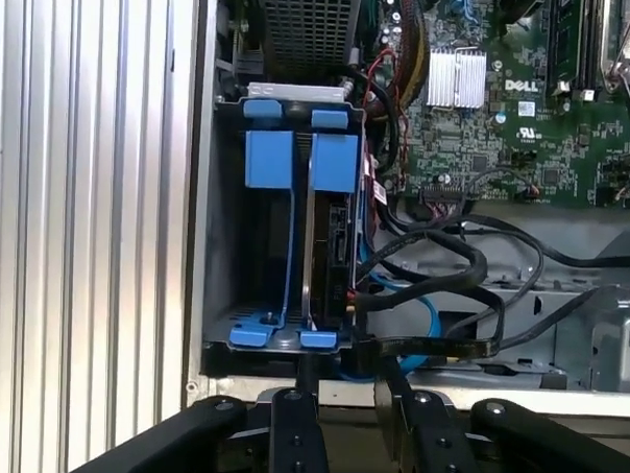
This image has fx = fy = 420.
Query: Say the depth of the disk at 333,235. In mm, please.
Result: 187 mm.
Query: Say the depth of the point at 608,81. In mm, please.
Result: 331 mm.
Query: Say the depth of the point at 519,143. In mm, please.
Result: 331 mm.
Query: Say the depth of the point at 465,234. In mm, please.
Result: 338 mm.
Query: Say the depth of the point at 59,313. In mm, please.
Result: 338 mm.
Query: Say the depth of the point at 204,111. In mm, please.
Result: 181 mm.
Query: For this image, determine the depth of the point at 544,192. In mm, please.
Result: 333 mm.
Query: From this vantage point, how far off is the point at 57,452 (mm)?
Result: 334 mm.
